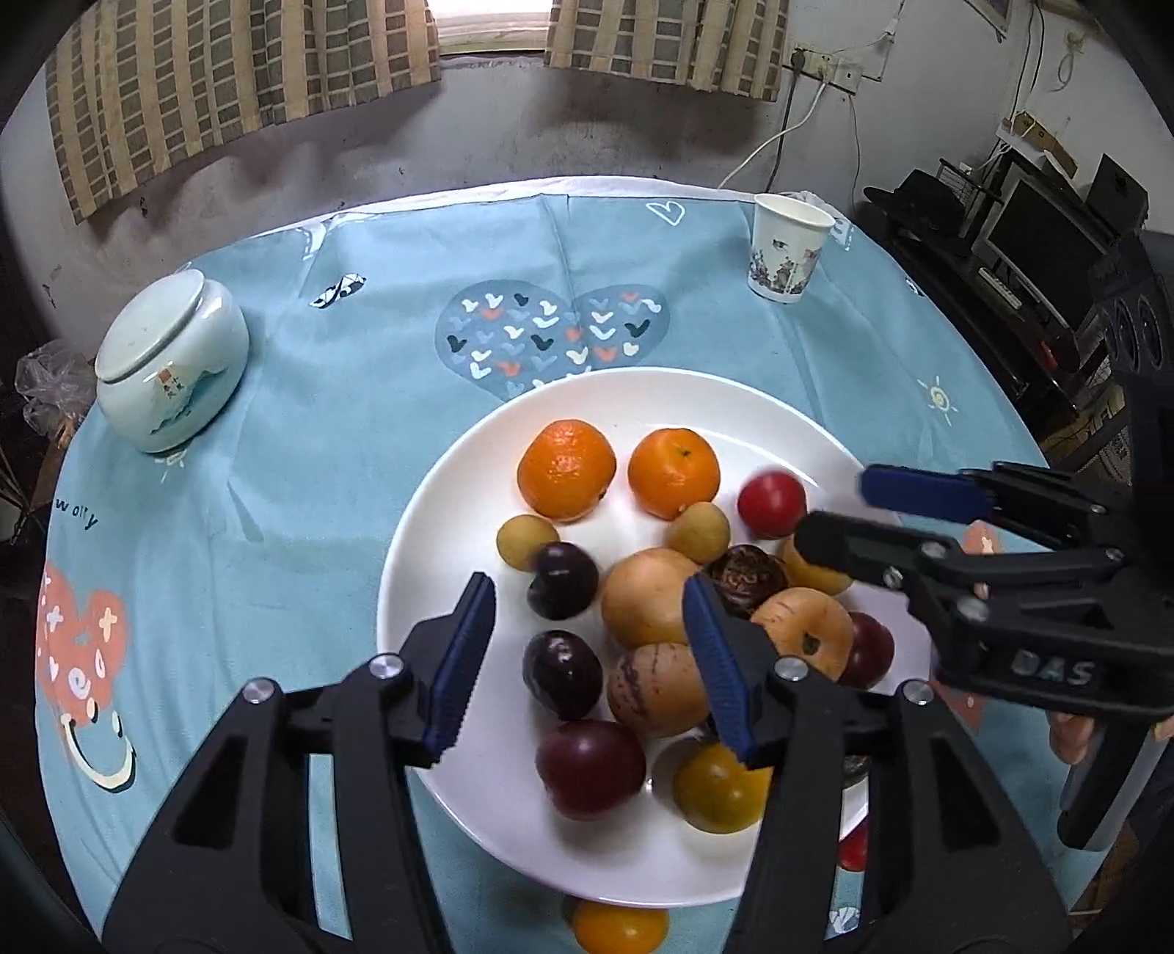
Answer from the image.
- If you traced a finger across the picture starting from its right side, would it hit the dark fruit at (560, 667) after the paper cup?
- Yes
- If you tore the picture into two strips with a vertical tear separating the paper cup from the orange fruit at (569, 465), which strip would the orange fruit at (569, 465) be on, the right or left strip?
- Left
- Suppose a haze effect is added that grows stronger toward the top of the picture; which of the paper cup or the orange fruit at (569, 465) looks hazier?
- The paper cup
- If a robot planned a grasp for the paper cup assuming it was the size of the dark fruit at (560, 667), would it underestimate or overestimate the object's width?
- Underestimate
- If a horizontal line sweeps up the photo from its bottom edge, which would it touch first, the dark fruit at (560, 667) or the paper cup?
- The dark fruit
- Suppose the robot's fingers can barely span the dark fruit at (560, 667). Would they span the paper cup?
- No
